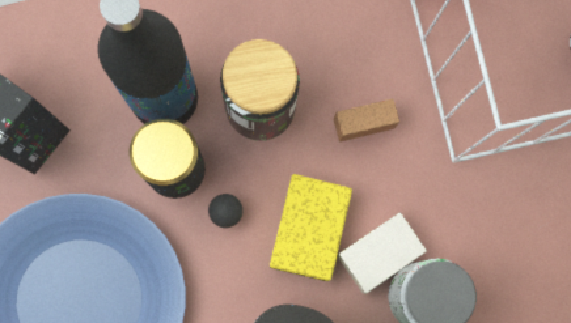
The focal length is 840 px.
[request] Along the viewing direction, how far away is point x=502, y=233? Tell me briefly.
[reply] Estimated at 95.9 cm.
[request] What is the range offset of the ball at pixel x=225, y=211 behind point x=142, y=79? Tell me briefly.
[reply] Roughly 14.5 cm.
[request] Guess how far the can at pixel x=168, y=158 is from the lens. Tell me briefly.
[reply] 83.9 cm or so.
[request] Okay, how far behind point x=292, y=77 does point x=96, y=4 sit? Tell me briefly.
[reply] 15.6 cm more distance.
[request] Tell me how far it is between the can at pixel x=168, y=158 and the ball at pixel x=225, y=211. Tell me briefly.
[reply] Roughly 10.8 cm in a straight line.
